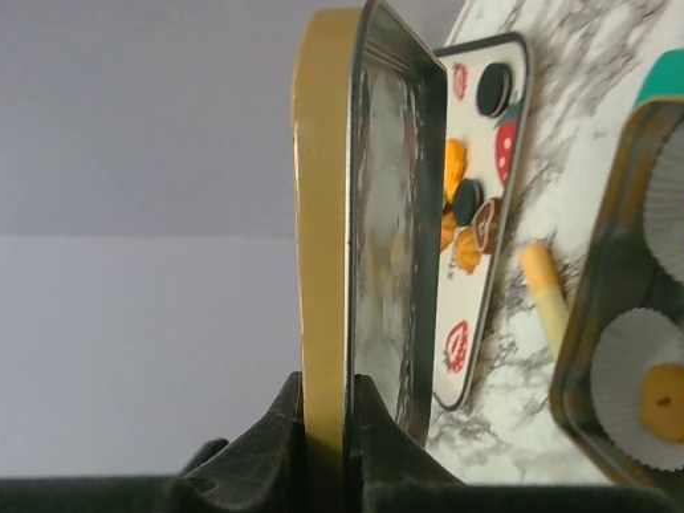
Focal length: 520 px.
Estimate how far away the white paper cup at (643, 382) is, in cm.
27.1
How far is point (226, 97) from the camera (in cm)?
63.9
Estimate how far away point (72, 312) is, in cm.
83.0
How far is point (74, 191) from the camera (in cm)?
77.6
